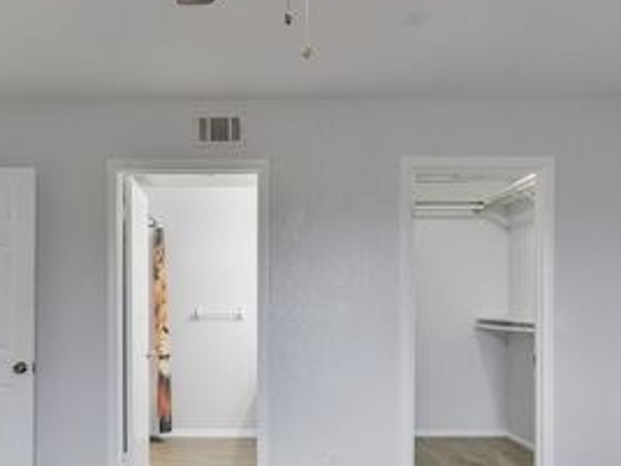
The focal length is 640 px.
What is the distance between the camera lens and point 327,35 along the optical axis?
3.09 meters

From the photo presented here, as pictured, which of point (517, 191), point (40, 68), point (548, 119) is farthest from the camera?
point (517, 191)

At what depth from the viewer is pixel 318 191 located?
3877 millimetres

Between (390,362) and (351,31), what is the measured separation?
1842 millimetres

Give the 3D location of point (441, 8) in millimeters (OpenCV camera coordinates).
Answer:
(531, -917, 2873)

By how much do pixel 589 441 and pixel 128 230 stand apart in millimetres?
3054

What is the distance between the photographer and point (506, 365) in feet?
20.6

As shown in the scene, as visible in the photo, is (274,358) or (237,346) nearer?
(274,358)

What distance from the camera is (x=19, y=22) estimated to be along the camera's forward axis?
286 centimetres

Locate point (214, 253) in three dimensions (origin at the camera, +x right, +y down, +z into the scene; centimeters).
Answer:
(-97, 23, 630)

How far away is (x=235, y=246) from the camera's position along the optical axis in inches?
248

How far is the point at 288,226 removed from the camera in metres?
3.84

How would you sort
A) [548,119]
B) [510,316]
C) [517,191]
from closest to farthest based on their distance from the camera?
[548,119], [517,191], [510,316]

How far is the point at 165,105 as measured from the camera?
3898 millimetres

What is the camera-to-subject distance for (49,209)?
3754 millimetres

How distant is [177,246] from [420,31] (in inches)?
151

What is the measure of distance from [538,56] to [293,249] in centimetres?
161

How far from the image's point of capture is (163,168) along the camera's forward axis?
12.6ft

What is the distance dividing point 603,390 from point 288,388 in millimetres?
1867

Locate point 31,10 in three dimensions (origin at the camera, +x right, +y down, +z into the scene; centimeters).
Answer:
(-118, -92, 276)

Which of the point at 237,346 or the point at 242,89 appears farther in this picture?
the point at 237,346

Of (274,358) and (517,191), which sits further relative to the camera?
(517,191)

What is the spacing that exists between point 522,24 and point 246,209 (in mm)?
3734
